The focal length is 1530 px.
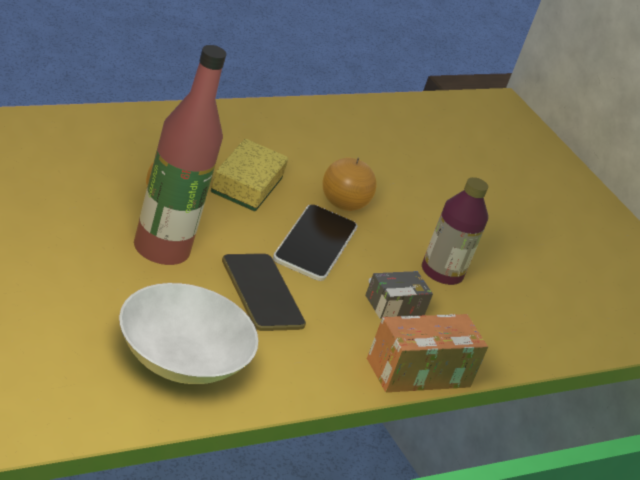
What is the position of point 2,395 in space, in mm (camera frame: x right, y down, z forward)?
(-355, 174, 1715)

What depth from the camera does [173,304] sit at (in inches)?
74.21

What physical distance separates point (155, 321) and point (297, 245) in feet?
0.957

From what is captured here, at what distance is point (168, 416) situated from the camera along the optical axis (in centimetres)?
176.1

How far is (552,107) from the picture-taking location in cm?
256.8

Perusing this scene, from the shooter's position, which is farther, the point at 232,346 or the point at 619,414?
the point at 619,414

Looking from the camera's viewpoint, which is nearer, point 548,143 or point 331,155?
point 331,155

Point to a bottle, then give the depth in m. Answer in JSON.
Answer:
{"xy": [183, 168], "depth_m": 1.901}

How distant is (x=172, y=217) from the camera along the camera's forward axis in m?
1.944

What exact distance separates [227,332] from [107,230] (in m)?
0.248

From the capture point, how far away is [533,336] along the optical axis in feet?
6.835

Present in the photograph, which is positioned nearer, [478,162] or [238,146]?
[238,146]

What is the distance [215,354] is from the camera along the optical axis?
1864 mm

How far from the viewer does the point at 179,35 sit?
4144 millimetres

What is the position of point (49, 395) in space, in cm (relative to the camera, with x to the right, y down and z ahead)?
(-30.6, 17.6, 173.6)

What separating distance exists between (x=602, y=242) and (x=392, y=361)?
1.895 ft

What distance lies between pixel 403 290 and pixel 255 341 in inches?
10.43

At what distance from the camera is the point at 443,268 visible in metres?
2.111
